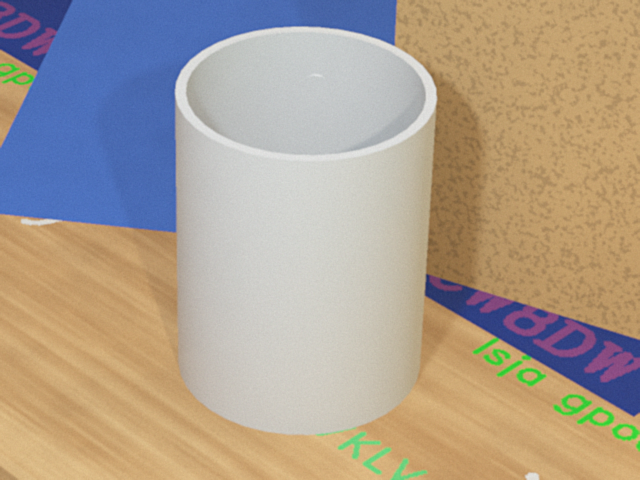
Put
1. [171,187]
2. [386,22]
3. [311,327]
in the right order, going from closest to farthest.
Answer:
[311,327]
[171,187]
[386,22]

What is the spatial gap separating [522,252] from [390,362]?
0.074m

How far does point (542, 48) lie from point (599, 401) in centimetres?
11.0

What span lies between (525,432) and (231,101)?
13.5cm

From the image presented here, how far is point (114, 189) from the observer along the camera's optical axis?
82.0cm

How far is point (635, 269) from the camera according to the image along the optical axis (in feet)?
2.438

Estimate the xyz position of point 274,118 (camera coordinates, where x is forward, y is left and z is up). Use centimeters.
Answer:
(73.3, 1.4, 3.8)

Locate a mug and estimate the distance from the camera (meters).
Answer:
[302, 229], 0.670 meters

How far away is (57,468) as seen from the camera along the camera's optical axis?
2.285 feet

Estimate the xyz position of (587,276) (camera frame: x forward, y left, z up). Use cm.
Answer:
(75.3, -8.5, -1.2)

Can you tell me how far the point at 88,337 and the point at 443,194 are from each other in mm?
123

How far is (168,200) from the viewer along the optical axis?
32.11 inches

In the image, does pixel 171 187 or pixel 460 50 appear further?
pixel 171 187

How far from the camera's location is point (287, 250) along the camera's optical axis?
2.212 feet

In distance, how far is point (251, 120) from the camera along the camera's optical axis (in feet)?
2.395

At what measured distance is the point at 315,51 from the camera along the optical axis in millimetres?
721

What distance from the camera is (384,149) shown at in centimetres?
66.3

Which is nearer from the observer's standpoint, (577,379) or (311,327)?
(311,327)
